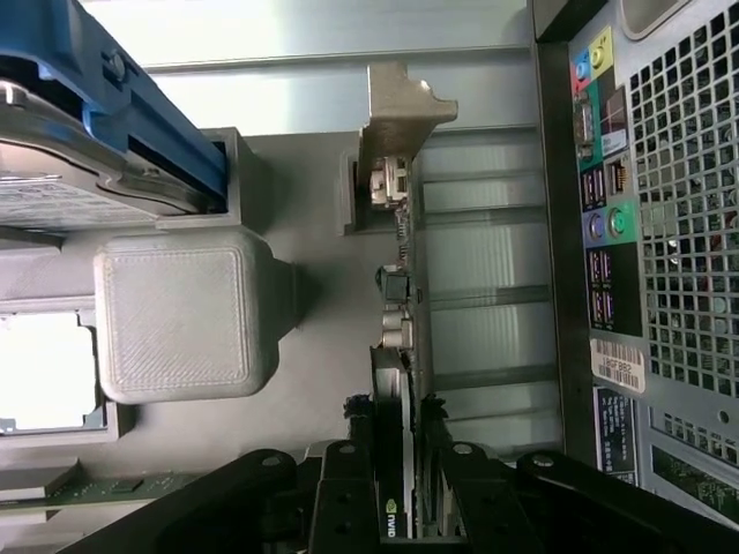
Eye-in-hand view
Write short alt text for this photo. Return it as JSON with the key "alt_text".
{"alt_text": "View from above of a gripper holding a computer part over a gray work surface, with a metal computer case on the right"}
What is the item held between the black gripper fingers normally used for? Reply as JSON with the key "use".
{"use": "processing and outputting graphics in a computer"}
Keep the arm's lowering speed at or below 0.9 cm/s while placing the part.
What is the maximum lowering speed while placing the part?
The maximum lowering speed is 0.9 cm/s.
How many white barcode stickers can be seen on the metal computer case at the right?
There is one white barcode sticker on the case.
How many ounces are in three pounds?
48 ounces
Tell me how far into the scene point 219,498 sits, measured from the camera. Measure in centimetres.
~8.6 centimeters
